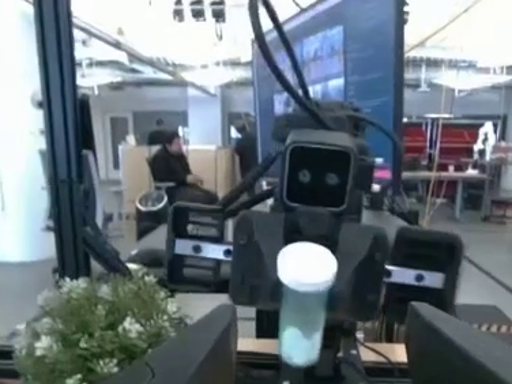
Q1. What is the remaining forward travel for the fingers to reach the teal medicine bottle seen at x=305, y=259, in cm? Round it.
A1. 9 cm

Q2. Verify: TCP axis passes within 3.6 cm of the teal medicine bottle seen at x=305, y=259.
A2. Yes

